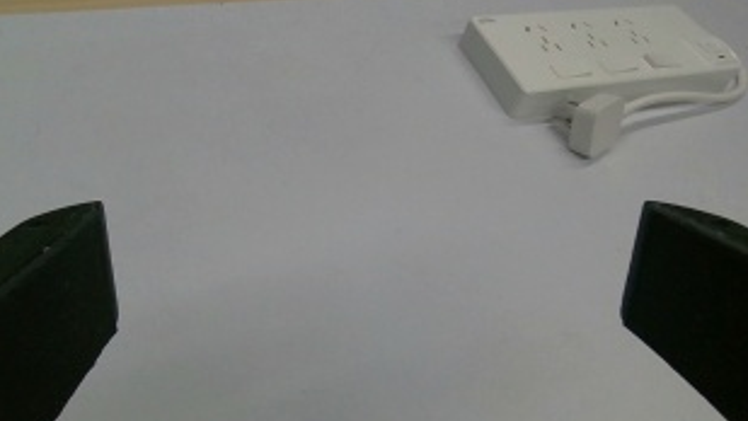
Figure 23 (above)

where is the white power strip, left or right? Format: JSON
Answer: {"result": "right"}
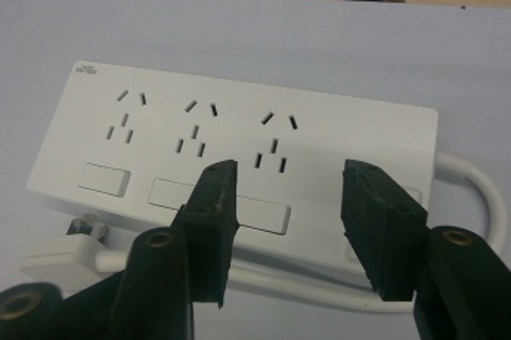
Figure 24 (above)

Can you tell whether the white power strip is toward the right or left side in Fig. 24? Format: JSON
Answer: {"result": "left"}
